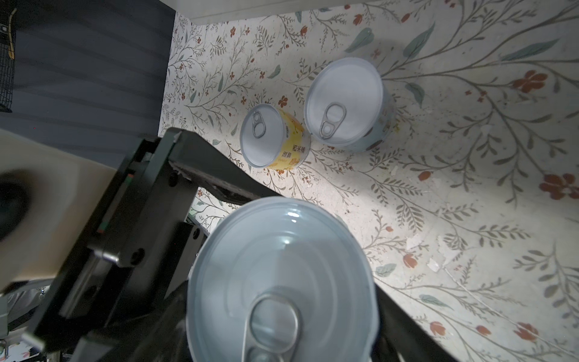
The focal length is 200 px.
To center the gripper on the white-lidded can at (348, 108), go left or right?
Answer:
Right, I think.
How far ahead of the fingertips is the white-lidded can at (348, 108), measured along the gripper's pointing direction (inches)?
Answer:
Roughly 5.0 in ahead of the tips.
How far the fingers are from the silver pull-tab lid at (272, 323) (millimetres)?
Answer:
I estimate 16 mm.
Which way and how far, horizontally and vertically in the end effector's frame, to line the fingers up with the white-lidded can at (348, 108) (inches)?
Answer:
It's 2.6 in right and 2.2 in up in the gripper's frame.
